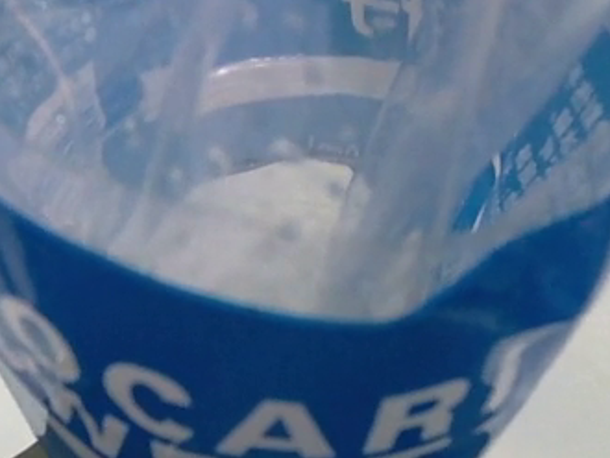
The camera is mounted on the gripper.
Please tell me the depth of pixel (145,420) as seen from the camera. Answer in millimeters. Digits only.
40
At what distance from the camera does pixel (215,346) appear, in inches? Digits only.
1.4
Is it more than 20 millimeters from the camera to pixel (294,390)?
Yep.
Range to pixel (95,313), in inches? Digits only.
1.4
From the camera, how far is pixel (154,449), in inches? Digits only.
1.6
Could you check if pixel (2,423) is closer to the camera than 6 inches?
Nope.
